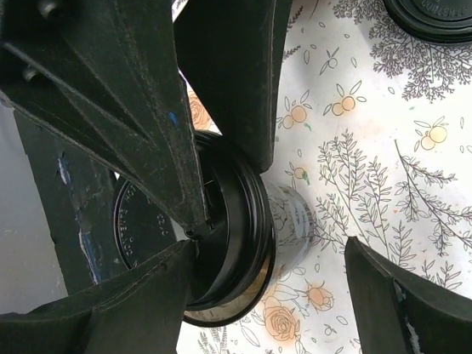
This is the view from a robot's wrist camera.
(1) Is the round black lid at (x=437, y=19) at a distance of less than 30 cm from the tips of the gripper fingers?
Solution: yes
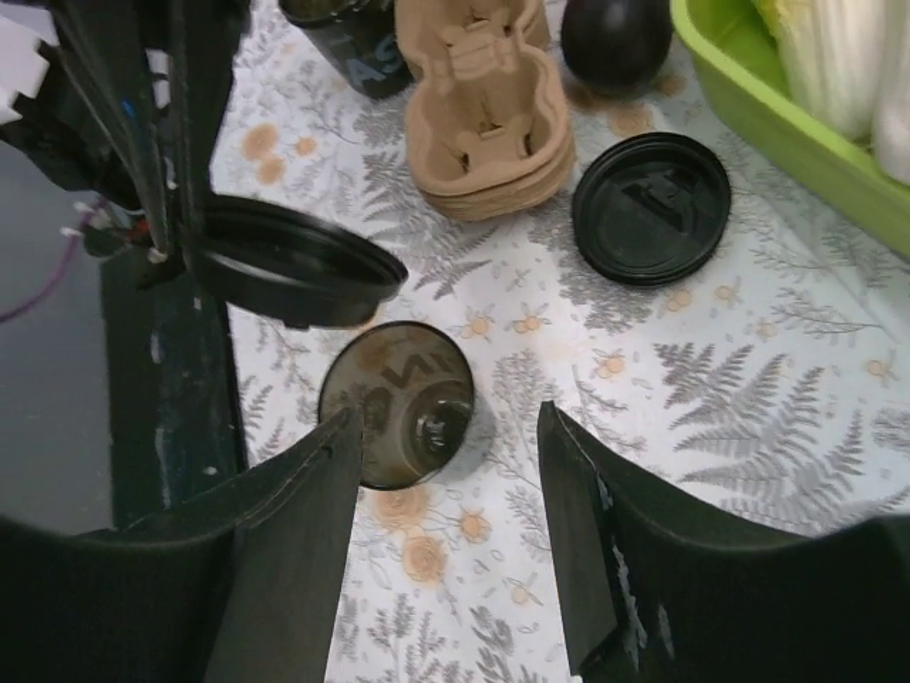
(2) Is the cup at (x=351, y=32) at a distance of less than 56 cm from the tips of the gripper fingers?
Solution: yes
